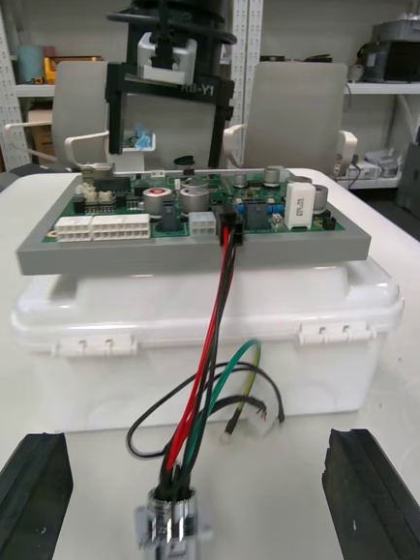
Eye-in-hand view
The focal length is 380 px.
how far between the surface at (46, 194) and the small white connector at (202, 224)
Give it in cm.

Straight line: 68.4 cm.

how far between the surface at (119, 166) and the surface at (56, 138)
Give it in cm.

Straight line: 64.9 cm.

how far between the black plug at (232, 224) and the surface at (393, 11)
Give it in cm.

Straight line: 346.1 cm.

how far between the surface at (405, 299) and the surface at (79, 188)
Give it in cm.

Straight line: 37.5 cm.

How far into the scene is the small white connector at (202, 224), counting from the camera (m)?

Close to 0.217 m.

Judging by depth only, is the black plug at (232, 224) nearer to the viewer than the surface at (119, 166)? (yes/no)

Yes

